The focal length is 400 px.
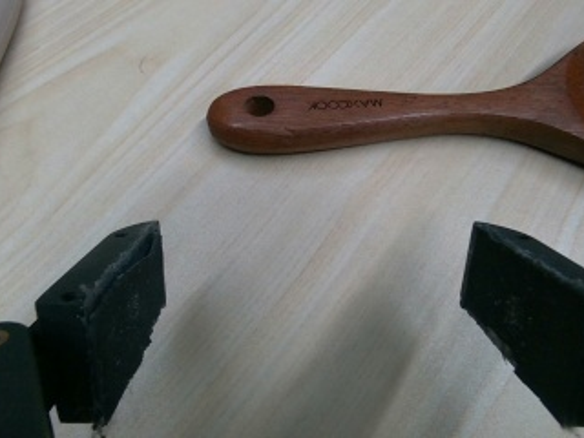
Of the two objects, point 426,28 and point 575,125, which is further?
point 426,28

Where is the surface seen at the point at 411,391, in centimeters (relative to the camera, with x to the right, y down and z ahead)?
(3.4, 4.9, 11.3)

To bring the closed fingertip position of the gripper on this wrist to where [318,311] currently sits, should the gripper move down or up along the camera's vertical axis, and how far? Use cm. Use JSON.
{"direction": "down", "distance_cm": 2.0}

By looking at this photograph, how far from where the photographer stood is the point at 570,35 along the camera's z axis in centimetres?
17.6

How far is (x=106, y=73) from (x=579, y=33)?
20.1 cm

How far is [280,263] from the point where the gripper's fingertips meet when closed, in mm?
16

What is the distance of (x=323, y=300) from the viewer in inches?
4.77

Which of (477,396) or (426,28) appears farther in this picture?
(426,28)

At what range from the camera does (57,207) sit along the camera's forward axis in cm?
12.7

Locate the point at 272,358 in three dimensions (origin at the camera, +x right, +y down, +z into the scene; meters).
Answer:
(-0.006, 0.040, 0.113)

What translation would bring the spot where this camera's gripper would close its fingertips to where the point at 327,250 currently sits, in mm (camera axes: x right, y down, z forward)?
(5, 3, 14)

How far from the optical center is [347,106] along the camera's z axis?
0.441 feet

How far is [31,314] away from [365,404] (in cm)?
9.9

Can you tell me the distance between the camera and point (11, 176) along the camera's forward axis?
130 millimetres

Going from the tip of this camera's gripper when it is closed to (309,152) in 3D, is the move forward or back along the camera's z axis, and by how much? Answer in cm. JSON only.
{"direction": "forward", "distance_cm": 2.6}

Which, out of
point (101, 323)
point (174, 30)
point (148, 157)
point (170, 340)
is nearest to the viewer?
point (101, 323)

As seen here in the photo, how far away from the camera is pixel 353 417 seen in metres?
0.109

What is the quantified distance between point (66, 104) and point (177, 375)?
105mm

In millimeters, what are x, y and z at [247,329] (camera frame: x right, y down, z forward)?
(-13, 32, 116)

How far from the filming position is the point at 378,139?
0.462 ft

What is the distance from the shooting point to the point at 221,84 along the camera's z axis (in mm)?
152

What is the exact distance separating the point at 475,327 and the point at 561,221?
5.2 cm

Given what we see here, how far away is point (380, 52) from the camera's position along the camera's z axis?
0.540 ft

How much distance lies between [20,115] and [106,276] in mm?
107

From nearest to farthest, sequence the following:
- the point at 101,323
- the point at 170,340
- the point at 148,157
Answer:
the point at 101,323, the point at 170,340, the point at 148,157
